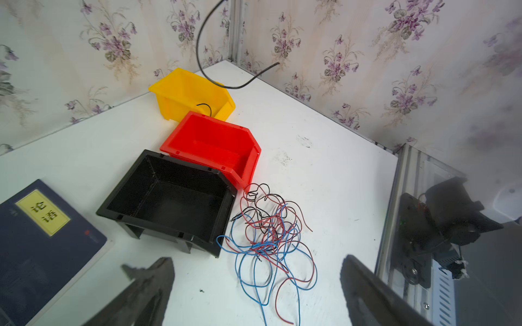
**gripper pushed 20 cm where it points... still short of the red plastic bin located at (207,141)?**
yes

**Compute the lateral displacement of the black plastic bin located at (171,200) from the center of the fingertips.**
left 16.8 cm

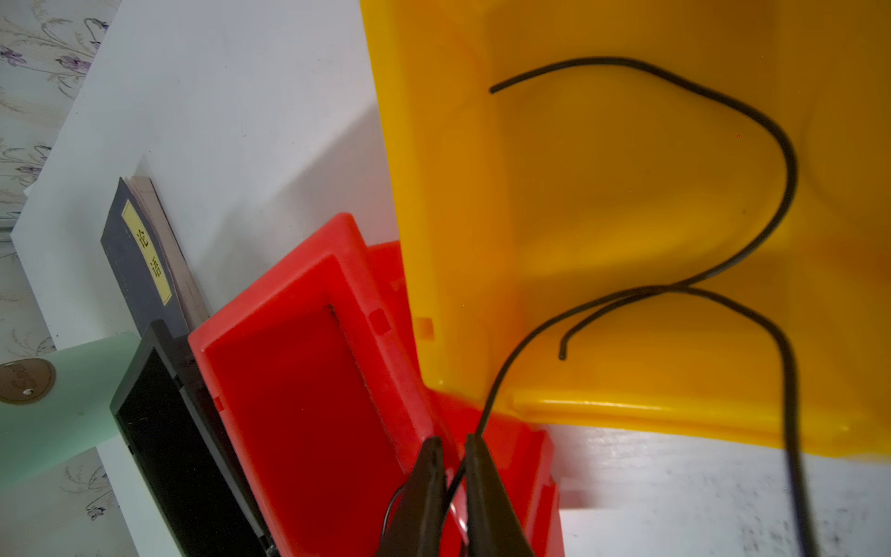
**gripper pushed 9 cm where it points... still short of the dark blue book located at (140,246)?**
yes

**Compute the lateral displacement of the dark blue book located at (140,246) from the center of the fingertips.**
left 29.7 cm

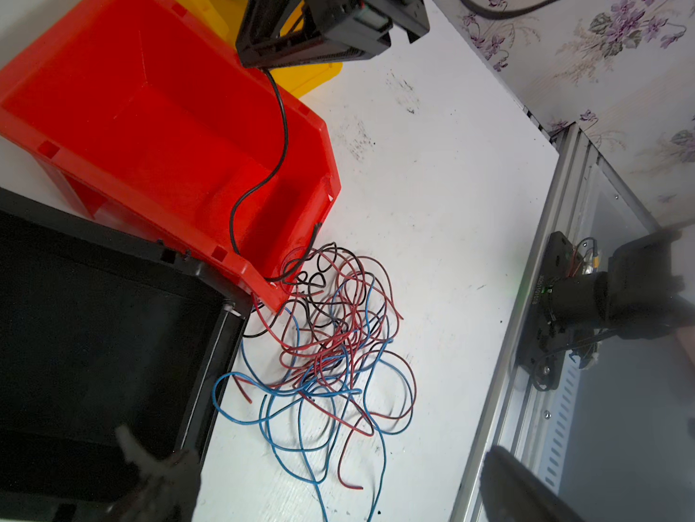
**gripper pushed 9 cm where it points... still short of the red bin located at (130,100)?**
yes

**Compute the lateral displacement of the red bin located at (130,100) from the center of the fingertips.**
left 15.8 cm

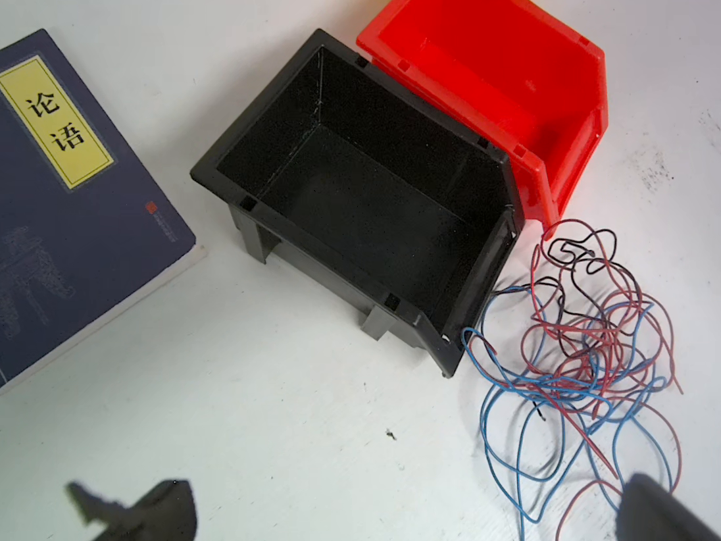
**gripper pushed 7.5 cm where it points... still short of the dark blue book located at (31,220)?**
yes

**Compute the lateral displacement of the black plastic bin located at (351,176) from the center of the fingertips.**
left 4.1 cm

